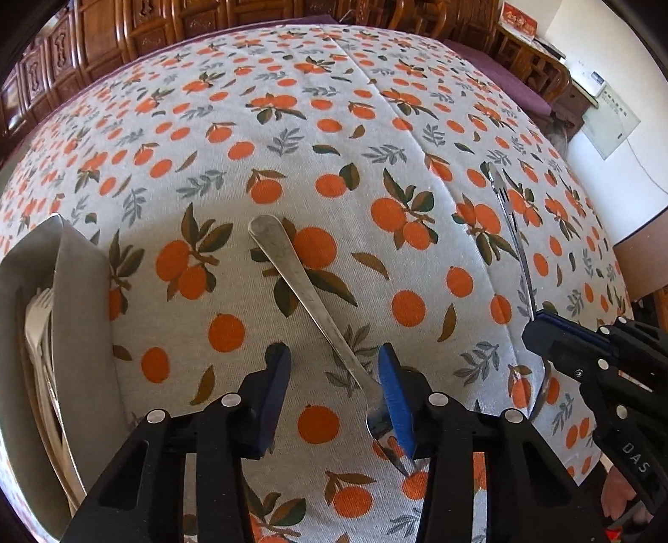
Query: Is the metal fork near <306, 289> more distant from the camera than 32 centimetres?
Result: no
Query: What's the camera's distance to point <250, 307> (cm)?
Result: approximately 13.4 centimetres
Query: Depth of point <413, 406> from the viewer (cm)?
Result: approximately 7.3 centimetres
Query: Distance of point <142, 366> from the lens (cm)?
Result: approximately 11.3 centimetres
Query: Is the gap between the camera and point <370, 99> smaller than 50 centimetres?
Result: yes
